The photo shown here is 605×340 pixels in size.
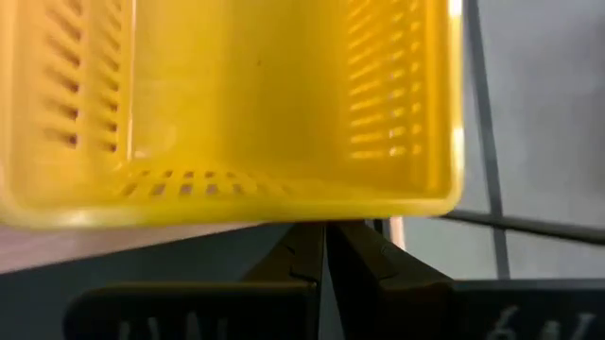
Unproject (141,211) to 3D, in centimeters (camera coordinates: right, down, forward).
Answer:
(-3.9, 1.0, 7.6)

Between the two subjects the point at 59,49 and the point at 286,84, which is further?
the point at 286,84

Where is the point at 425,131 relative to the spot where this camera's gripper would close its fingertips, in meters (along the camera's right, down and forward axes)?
(0.037, -0.033, 0.006)

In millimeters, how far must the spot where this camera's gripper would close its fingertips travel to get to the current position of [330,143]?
76

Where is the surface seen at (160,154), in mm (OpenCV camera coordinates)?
(-68, -7, 151)

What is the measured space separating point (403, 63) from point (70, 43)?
123 millimetres

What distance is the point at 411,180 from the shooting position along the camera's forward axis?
0.119 m

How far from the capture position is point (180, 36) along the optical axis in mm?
156

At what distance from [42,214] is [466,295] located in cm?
8.7

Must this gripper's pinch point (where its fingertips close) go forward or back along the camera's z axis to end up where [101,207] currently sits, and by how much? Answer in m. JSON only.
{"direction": "back", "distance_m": 0.034}

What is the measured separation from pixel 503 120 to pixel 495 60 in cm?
29.0

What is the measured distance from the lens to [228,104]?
16.2 centimetres

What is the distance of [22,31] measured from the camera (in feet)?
0.246

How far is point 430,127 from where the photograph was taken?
0.113 m

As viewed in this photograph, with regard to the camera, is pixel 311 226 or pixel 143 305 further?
pixel 311 226

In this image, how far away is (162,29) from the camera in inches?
6.03

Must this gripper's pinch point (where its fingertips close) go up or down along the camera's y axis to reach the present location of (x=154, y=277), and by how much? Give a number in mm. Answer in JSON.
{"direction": "down", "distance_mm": 39}

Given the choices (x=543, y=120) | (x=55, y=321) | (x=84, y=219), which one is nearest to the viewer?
(x=84, y=219)

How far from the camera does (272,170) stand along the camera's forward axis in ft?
0.550

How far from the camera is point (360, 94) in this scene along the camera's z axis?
162mm

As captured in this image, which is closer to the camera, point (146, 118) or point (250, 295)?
point (250, 295)

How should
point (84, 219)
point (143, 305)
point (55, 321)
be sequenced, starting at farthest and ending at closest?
1. point (55, 321)
2. point (84, 219)
3. point (143, 305)

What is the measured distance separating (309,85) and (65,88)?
11.4cm

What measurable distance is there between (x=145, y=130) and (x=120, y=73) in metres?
0.028

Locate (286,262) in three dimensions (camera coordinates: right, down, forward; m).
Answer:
(-0.003, 0.020, 0.065)

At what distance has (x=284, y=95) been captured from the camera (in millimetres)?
170

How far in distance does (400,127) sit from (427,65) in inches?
1.02
